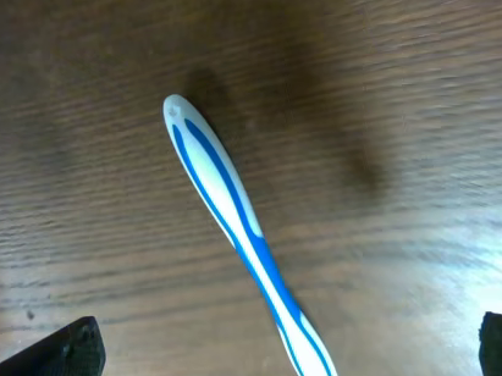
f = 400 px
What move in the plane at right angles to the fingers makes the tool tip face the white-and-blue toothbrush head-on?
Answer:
Move the gripper 2.3 cm to the left and 3.2 cm up.
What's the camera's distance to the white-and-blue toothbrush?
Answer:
Around 11.7 cm.
